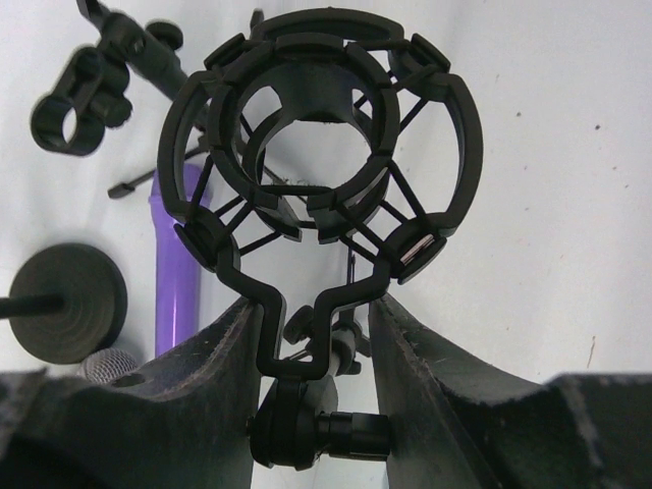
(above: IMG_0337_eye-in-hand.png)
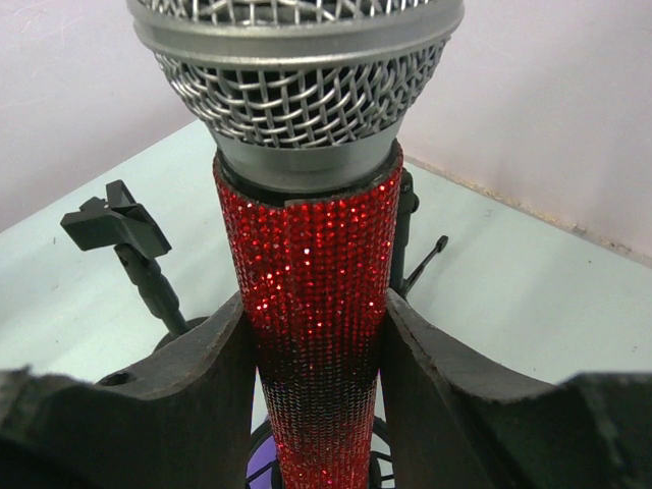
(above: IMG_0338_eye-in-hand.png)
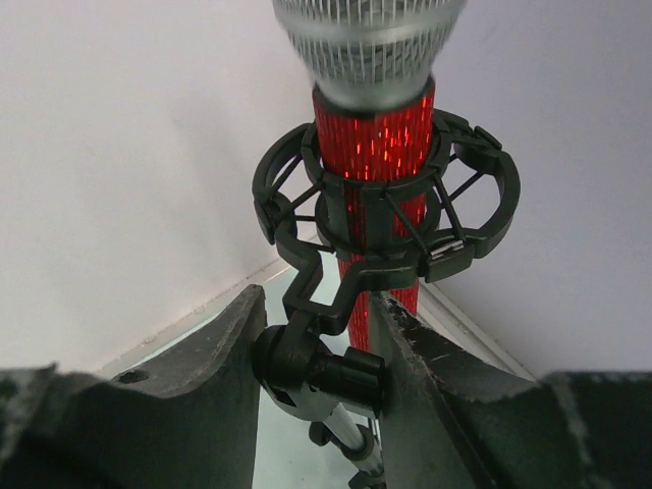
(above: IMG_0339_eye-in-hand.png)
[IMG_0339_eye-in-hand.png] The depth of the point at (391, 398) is 9.8 centimetres.
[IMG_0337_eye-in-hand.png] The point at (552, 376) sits 35.3 centimetres from the camera.
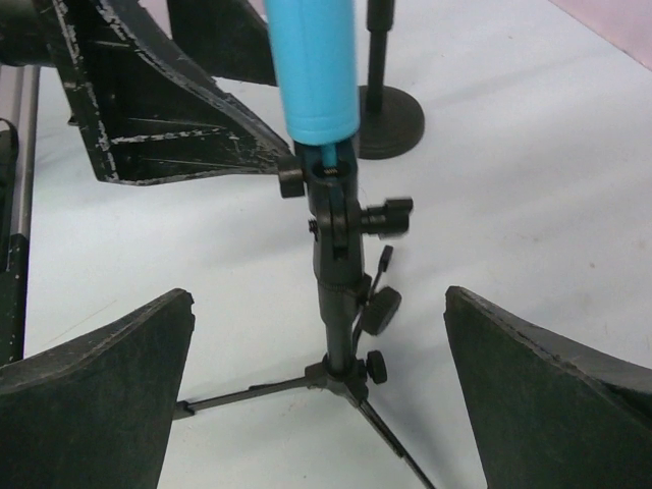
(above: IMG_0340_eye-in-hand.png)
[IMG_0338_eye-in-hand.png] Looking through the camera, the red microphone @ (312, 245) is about 8.3 centimetres away.
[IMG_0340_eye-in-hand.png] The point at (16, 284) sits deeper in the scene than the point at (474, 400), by 24.6 centimetres.
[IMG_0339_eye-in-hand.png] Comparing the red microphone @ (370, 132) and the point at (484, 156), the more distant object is the point at (484, 156).
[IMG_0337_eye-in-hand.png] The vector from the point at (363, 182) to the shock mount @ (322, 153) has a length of 28.0 centimetres.
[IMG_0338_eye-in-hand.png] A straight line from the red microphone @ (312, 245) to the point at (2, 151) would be 74.7 centimetres long.
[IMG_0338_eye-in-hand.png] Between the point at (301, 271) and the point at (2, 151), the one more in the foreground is the point at (301, 271).
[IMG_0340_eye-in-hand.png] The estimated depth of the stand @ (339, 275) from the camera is 17.2 centimetres.
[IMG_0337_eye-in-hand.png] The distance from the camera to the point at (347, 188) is 11.4 centimetres.
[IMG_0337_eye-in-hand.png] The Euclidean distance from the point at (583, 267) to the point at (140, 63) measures 35.1 centimetres.
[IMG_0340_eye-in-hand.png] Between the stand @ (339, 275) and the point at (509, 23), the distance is 58.1 centimetres.
